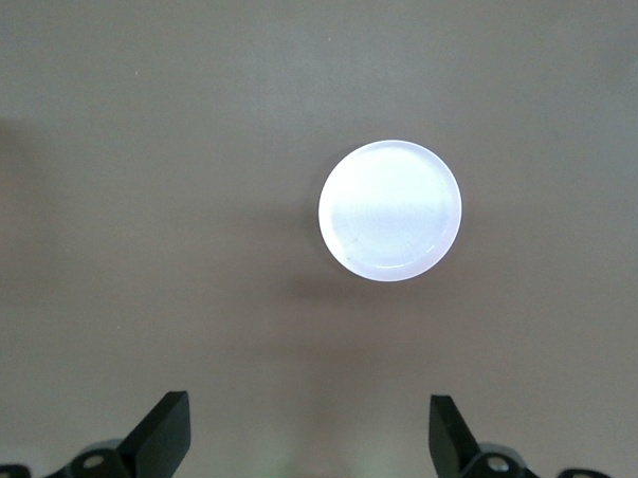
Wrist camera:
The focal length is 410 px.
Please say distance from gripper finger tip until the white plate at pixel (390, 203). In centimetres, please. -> 40.9
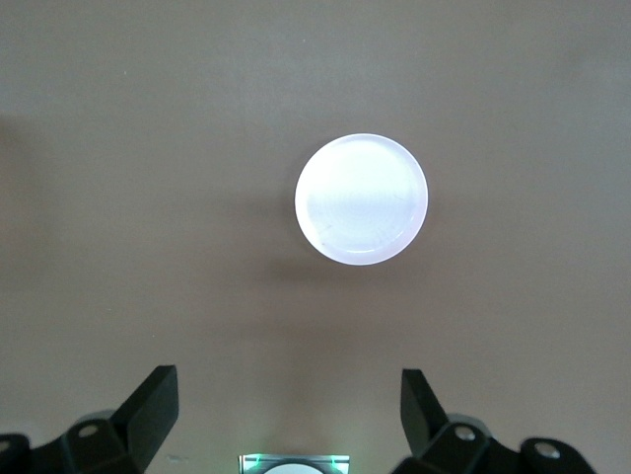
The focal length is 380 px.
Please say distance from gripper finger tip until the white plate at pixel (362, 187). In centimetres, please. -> 40.9
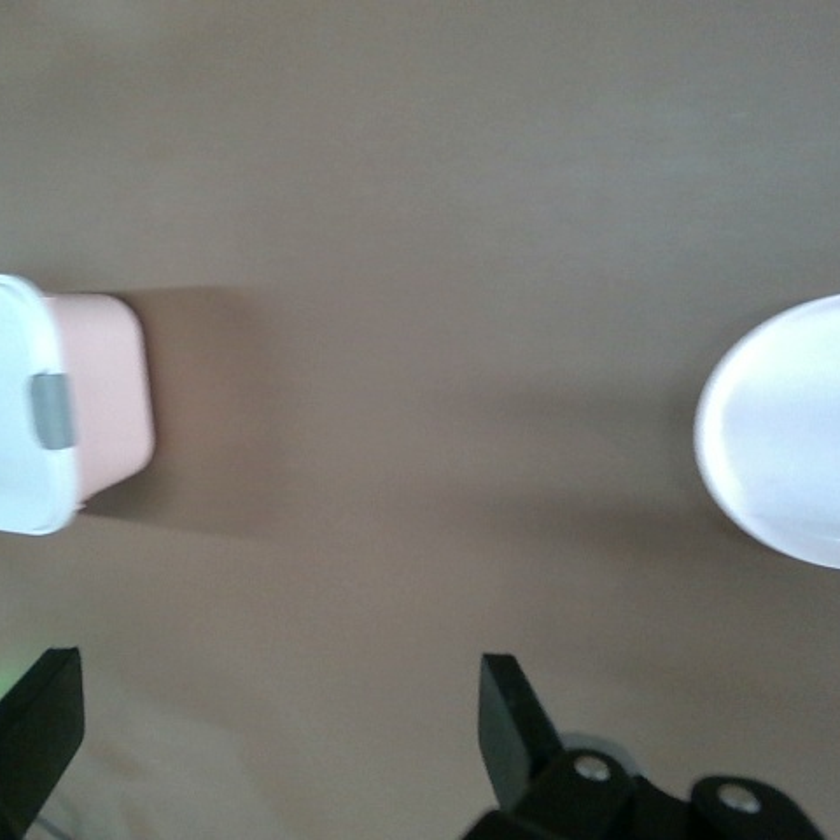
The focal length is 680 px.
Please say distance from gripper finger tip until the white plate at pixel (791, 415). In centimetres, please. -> 44.7
